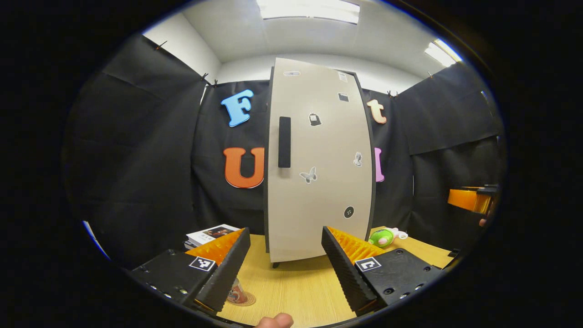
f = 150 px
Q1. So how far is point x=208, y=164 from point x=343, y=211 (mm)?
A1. 826 mm

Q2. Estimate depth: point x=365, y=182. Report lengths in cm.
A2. 40.1 cm

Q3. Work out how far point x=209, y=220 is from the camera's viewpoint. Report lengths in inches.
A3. 31.3 in

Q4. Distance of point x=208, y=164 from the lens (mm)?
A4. 831 mm

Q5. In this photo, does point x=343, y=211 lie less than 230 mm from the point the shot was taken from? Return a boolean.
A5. false

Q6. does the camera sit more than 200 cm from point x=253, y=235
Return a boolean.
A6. false

